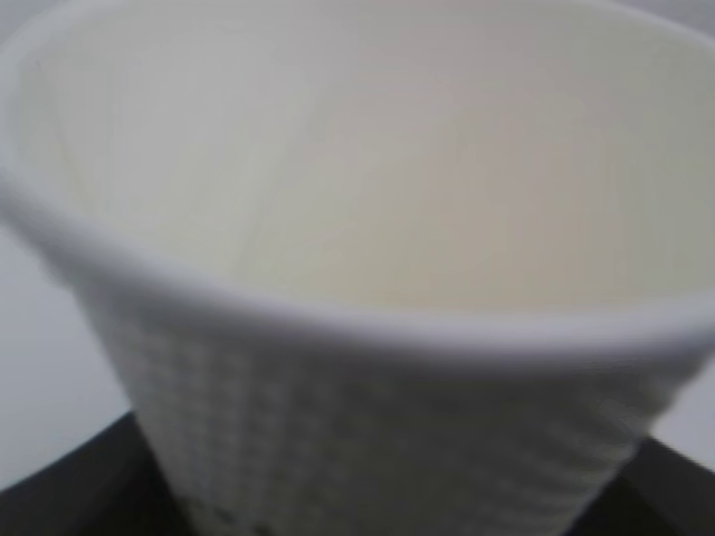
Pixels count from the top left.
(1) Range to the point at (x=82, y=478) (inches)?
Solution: 2.7 in.
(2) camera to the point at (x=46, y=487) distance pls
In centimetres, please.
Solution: Roughly 6.7 cm.
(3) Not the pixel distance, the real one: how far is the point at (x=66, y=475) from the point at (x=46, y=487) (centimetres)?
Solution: Close to 0.3 cm.
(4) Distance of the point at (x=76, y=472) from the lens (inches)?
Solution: 2.8 in, roughly.
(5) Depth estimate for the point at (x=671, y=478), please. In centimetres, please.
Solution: Somewhere near 7.0 cm.
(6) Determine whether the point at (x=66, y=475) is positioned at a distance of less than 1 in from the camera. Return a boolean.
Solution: false
